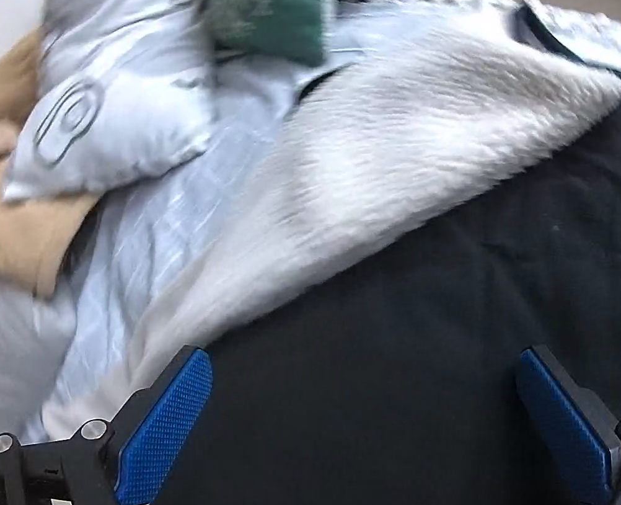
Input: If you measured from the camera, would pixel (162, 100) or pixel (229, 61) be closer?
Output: pixel (162, 100)
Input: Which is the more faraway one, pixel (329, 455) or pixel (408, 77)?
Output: pixel (408, 77)
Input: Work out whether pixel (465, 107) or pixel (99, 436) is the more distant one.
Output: pixel (465, 107)
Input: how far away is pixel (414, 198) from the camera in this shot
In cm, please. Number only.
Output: 13.9
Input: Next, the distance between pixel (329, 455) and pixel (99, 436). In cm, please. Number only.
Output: 7.5
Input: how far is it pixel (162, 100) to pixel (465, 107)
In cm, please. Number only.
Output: 42.8
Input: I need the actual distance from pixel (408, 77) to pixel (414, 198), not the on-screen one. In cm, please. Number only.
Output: 7.0
